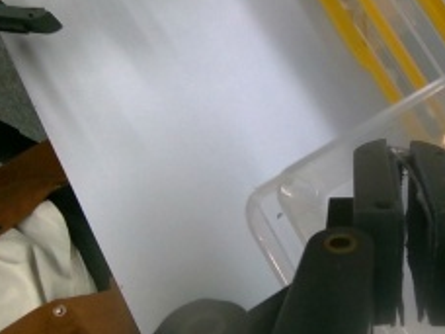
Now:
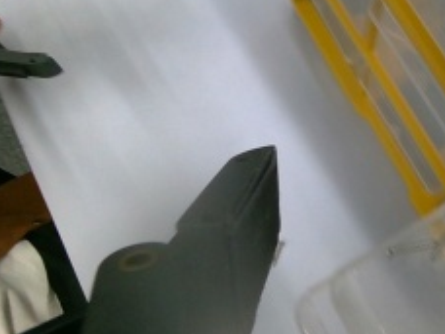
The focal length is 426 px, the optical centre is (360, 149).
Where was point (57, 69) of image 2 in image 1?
[57, 25]
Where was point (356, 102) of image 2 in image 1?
[357, 53]
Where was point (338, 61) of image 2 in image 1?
[339, 12]
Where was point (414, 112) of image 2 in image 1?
[410, 53]
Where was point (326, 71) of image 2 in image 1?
[328, 23]
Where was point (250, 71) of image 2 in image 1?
[251, 26]
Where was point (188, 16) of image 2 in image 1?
out of view
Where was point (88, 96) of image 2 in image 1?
[94, 57]
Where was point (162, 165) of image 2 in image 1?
[168, 122]
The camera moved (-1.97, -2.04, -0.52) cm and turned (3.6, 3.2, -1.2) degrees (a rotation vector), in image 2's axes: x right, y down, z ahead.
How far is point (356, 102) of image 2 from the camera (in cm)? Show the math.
In image 1: (357, 53)
Lens distortion: small
Corrected for the turn = (357, 53) rotated by (-3.6, -3.2, 1.2) degrees = (335, 80)
Parallax in y = 80 − 102 = -22 px
Pixels from centre = 80 − 149 = -69 px
Depth = (focal length × move down − pixels from centre × move ahead) / parallax = (426 × (-2.04) − (-69) × (-0.52)) / (-22) = (-869.04 − 35.88) / (-22) = -904.92 / (-22) = 41.1 cm
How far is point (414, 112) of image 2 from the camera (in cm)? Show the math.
In image 1: (410, 53)
Lens distortion: small
Corrected for the turn = (410, 53) rotated by (-3.6, -3.2, 1.2) degrees = (387, 82)
Parallax in y = 82 − 112 = -30 px
Pixels from centre = 82 − 149 = -67 px
Depth = (focal length × move down − pixels from centre × move ahead) / parallax = (426 × (-2.04) − (-67) × (-0.52)) / (-30) = (-869.04 − 34.84) / (-30) = -903.88 / (-30) = 30.1 cm
